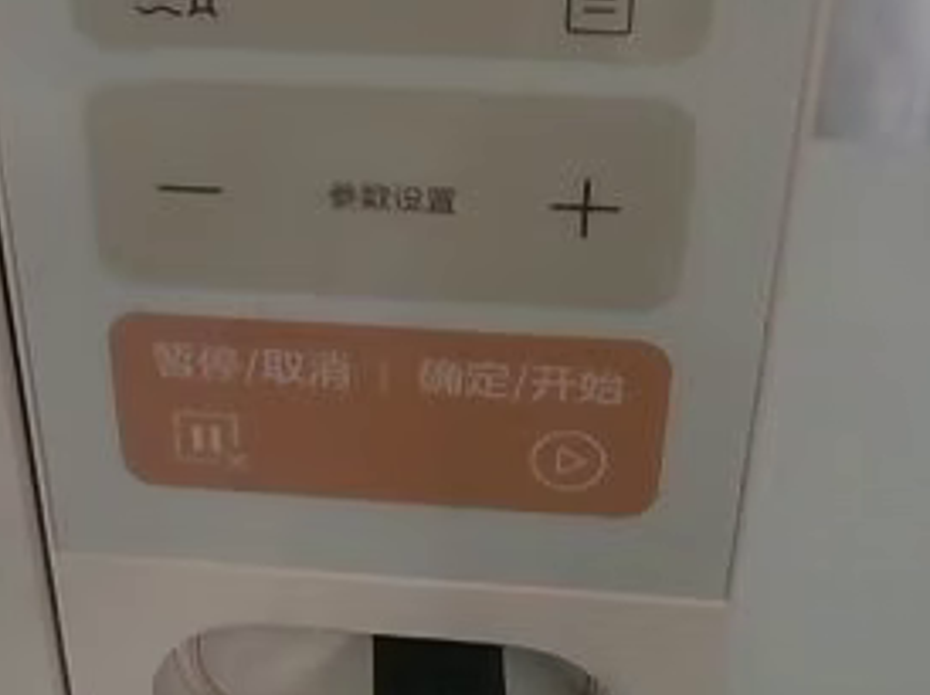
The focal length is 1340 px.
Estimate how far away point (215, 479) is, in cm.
14.9
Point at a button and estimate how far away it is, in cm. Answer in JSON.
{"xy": [273, 689], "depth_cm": 16.5}
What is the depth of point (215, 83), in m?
0.127
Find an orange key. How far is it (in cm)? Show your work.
Position in the image: (392, 415)
Edges: (113, 396), (665, 431)
Span in the image = sqrt((665 - 113)^2 + (431 - 396)^2) = 553 px
True span: about 5.9 cm
Distance from the camera = focal length * true span / span in the image = 1340 * 5.9 / 553 = 14.3 cm
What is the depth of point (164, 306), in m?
0.139
